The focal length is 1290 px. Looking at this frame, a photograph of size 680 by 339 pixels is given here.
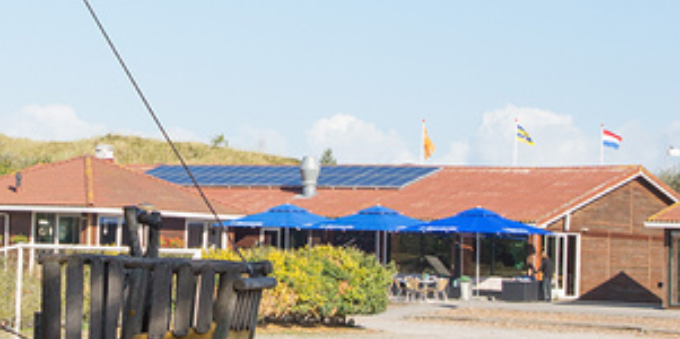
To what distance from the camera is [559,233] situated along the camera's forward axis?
39081 mm

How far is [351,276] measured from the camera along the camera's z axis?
86.2 feet

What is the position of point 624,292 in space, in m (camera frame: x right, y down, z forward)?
(8.62, 3.77, 40.19)

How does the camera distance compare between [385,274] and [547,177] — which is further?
[547,177]

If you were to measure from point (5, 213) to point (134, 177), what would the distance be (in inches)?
195

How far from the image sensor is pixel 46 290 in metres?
6.96

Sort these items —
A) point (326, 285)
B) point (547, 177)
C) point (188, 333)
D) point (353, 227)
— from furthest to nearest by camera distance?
point (547, 177), point (353, 227), point (326, 285), point (188, 333)

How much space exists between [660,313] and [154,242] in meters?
28.2

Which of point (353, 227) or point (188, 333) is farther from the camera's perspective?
point (353, 227)

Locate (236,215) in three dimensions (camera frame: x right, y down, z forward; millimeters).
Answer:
(-3306, 1472, 41008)

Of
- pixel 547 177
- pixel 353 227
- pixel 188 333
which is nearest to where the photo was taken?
pixel 188 333

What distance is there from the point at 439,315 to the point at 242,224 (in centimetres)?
1096

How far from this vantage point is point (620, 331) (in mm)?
27724

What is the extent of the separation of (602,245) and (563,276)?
5.26 feet

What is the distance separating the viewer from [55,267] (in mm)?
7016

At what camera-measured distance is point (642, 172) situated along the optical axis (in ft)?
138

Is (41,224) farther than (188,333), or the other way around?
(41,224)

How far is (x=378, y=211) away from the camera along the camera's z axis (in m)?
36.8

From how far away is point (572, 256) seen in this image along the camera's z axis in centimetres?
4053

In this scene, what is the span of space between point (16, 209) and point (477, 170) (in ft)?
59.1

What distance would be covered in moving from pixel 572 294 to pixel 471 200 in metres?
4.66

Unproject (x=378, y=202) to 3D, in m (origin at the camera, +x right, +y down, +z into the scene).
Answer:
(1.29, 1.12, 44.10)

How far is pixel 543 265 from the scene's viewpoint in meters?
37.7
